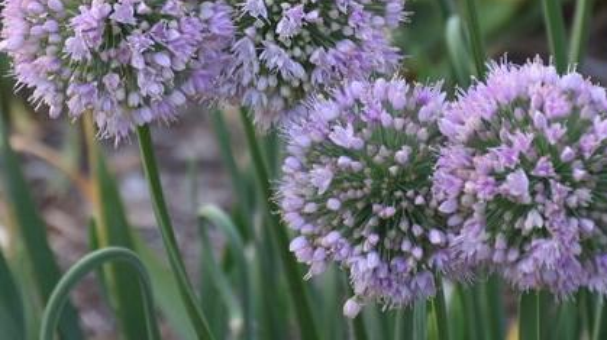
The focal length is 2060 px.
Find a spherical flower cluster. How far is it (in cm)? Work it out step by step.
Position in the image: (370, 190)
Opposite edges: (361, 83), (378, 300)
Size in pixels = √((378 - 361)² + (300 - 83)²) = 218 px
Actual size ≈ 4.9 cm
Depth = focal length × actual size / size in pixels = 2060 × 4.9 / 218 = 46.3 cm
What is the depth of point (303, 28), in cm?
48.2
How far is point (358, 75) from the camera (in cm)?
48.8
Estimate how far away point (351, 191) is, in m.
0.46
